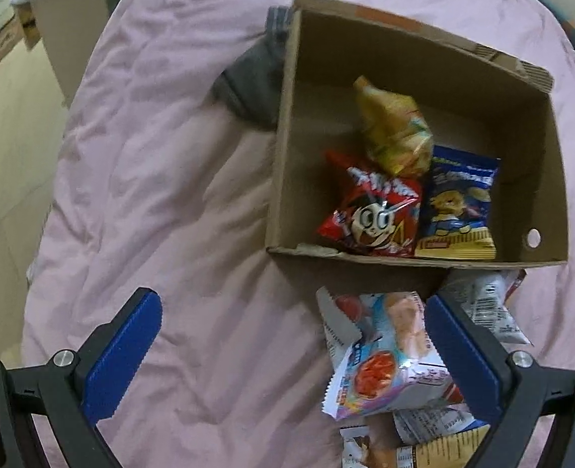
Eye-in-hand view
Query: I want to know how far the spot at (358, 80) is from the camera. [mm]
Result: ~228mm.
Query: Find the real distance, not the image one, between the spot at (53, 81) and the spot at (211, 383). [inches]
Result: ~57.7in.
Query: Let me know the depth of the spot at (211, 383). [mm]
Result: ~209mm.
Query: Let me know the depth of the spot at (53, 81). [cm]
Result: ~96.3cm.
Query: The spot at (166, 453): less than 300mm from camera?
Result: Yes.
